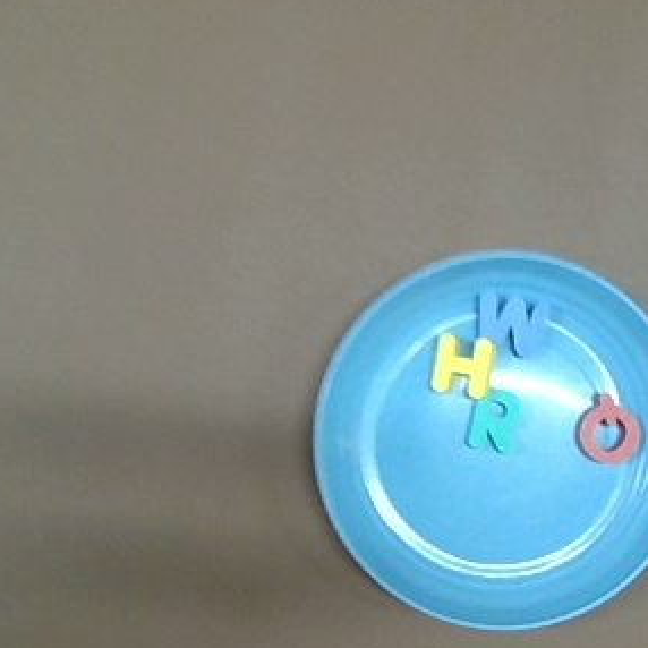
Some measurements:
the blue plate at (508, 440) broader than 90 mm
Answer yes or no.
yes
